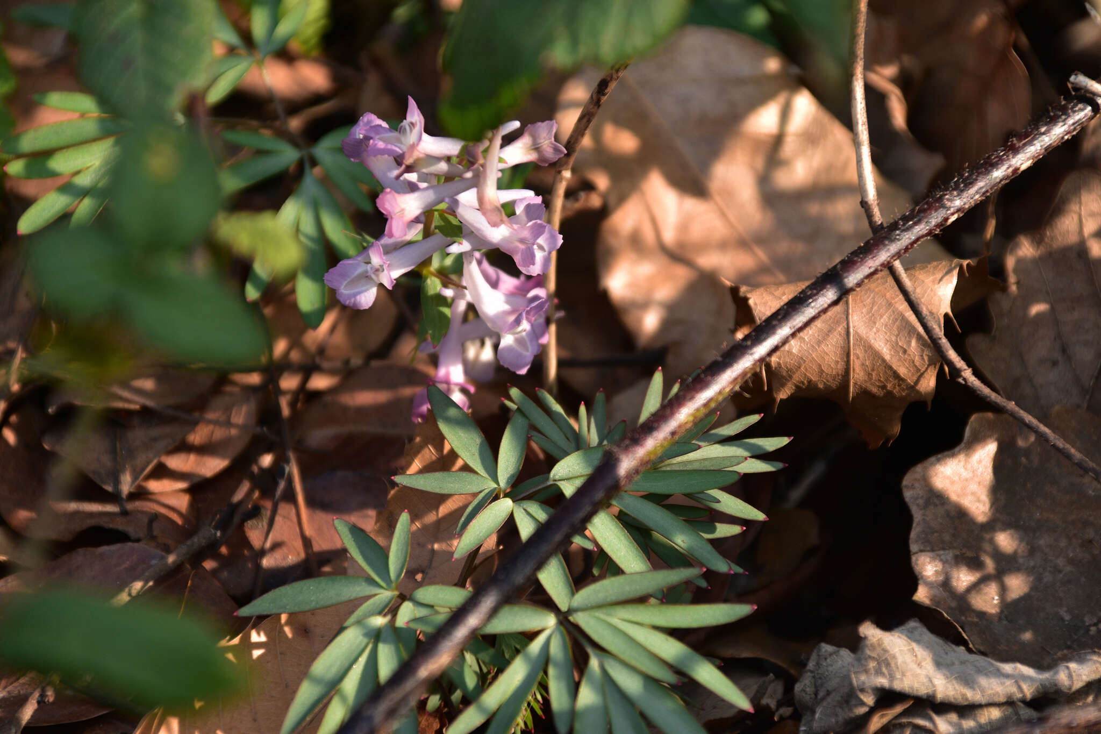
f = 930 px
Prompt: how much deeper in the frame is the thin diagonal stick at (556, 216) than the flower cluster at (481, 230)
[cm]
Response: 2.5 cm

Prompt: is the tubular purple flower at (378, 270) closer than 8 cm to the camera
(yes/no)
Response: No

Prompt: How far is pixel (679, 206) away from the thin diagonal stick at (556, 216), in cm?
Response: 5.1 cm

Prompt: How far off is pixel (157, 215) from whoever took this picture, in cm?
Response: 8.9 cm

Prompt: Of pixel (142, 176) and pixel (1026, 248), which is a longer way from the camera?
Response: Pixel (1026, 248)

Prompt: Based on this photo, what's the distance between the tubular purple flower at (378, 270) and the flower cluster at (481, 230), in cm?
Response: 2.1 cm

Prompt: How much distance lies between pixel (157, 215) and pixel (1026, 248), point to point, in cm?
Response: 17.7 cm

